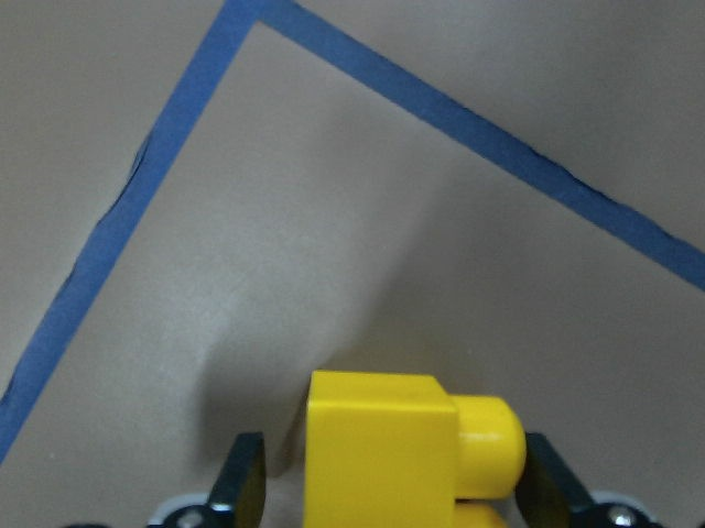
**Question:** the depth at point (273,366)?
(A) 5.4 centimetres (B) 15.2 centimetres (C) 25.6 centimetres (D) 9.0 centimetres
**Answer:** B

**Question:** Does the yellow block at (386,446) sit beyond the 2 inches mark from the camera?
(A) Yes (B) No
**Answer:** A

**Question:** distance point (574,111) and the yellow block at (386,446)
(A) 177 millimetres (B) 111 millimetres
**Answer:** B

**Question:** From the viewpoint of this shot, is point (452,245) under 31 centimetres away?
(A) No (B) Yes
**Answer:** B

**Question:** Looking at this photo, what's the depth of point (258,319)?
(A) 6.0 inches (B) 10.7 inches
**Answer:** A

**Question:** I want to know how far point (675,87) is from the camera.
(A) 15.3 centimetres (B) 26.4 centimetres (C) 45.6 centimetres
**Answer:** A

